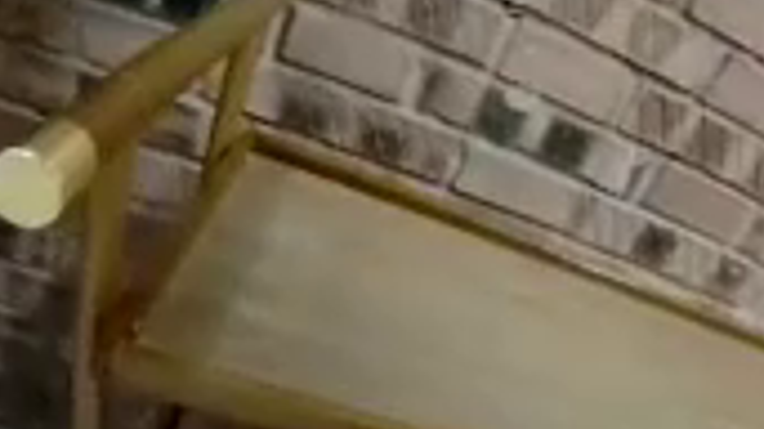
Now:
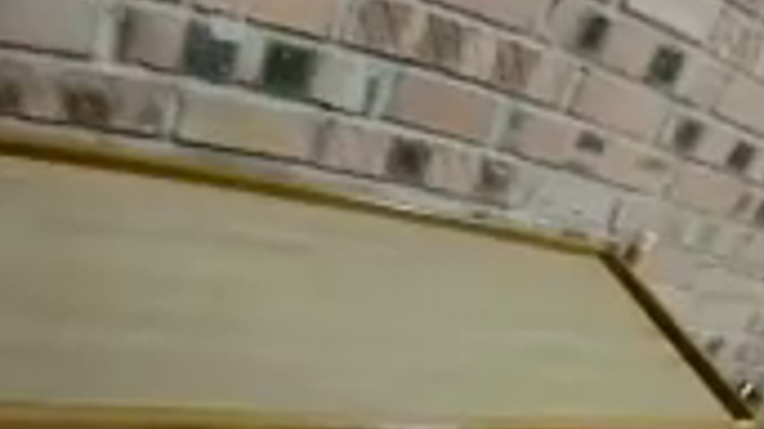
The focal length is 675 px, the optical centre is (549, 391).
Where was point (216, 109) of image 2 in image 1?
[495, 169]
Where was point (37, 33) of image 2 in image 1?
[352, 69]
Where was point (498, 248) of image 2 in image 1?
[721, 342]
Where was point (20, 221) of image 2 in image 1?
[315, 232]
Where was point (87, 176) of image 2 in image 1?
[373, 205]
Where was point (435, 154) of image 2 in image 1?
[681, 245]
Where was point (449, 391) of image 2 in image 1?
out of view
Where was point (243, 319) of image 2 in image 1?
[498, 364]
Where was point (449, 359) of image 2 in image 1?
out of view
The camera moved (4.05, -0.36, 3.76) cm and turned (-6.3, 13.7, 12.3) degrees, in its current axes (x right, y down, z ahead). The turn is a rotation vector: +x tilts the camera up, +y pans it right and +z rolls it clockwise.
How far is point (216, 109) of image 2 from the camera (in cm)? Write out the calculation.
In image 1: (495, 169)
Lens distortion: too large to triangulate
Depth ~ 52.8 cm
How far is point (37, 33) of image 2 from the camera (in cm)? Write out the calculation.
In image 1: (352, 69)
Lens distortion: too large to triangulate
Depth ~ 41.6 cm
